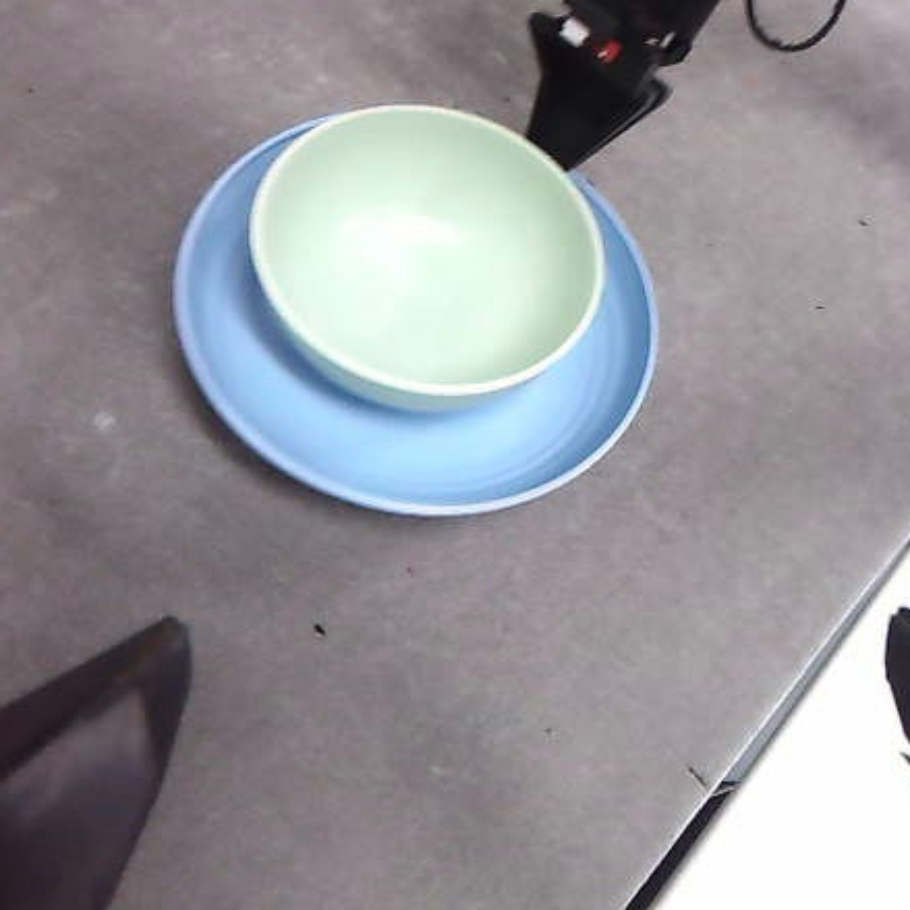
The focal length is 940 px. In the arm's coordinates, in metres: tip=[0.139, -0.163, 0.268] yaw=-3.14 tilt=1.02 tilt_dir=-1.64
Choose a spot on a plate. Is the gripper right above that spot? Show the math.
Plate: at (467, 455)
Where the gripper would land: below the picture
Gap right in the picture ~ -0.007 m
Gap up in the picture ~ 0.184 m
Picture right, in the arm's axes = (cos(yaw), sin(yaw)) = (cos(-3.14), sin(-3.14)) = (-1.000, -0.002)
Picture up, in the arm's axes = (-sin(yaw), cos(yaw)) = (0.002, -1.000)
Move = gap right * picture right + gap up * picture up = -0.007 * (-1.000, -0.002) + 0.184 * (0.002, -1.000) = (0.007, -0.184) m
New position = tip + move = (0.139, -0.163) + (0.007, -0.184) = (0.146, -0.347) m
Distance to move = sqrt(0.007**2 + (-0.184)**2) = 0.184 m
Lined up (within 0.02 m)? 0.184 >= 0.02, so no
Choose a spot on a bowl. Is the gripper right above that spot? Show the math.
Bowl: at (425, 249)
Where the gripper would land: below the picture
Gap right in the picture ~ -0.034 m
Gap up in the picture ~ 0.285 m
Picture right, in the arm's axes = (cos(yaw), sin(yaw)) = (cos(-3.14), sin(-3.14)) = (-1.000, -0.002)
Picture up, in the arm's axes = (-sin(yaw), cos(yaw)) = (0.002, -1.000)
Move = gap right * picture right + gap up * picture up = -0.034 * (-1.000, -0.002) + 0.285 * (0.002, -1.000) = (0.035, -0.285) m
New position = tip + move = (0.139, -0.163) + (0.035, -0.285) = (0.174, -0.448) m
Distance to move = sqrt(0.035**2 + (-0.285)**2) = 0.287 m
Lined up (within 0.02 m)? 0.287 >= 0.02, so no
